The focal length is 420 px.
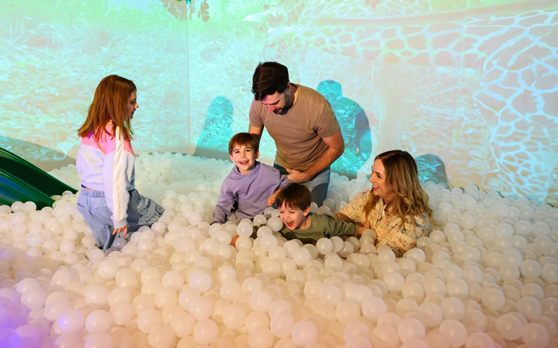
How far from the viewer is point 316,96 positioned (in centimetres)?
235

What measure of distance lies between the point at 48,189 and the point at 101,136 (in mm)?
1115

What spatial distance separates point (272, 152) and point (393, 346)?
269 centimetres

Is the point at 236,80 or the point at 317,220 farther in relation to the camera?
the point at 236,80

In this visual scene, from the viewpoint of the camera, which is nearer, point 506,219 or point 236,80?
point 506,219

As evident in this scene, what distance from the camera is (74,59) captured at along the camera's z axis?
3479mm

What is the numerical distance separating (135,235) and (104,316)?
0.69 m

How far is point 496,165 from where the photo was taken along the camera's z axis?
2.93 meters

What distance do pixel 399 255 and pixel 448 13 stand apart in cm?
181

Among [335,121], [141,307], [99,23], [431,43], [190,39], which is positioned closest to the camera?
[141,307]

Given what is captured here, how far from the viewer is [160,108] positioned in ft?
14.0

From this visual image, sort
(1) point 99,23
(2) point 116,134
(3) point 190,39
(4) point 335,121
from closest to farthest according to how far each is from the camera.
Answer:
(2) point 116,134 < (4) point 335,121 < (1) point 99,23 < (3) point 190,39

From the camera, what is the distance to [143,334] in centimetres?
153

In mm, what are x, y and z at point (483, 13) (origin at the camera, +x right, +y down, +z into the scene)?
(1348, -1059, 2764)

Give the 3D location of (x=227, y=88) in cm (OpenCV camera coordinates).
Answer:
(-51, -85, 413)

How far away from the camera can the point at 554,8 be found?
254 cm

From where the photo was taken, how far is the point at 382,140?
337 cm

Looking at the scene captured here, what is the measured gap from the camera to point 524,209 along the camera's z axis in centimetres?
252

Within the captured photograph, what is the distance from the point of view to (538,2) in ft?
8.46

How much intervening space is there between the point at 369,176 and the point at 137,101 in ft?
7.53

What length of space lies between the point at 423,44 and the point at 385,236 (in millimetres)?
1624

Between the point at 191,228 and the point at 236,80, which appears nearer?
the point at 191,228

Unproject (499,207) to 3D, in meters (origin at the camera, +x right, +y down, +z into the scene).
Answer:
(1.31, 0.20, 2.49)
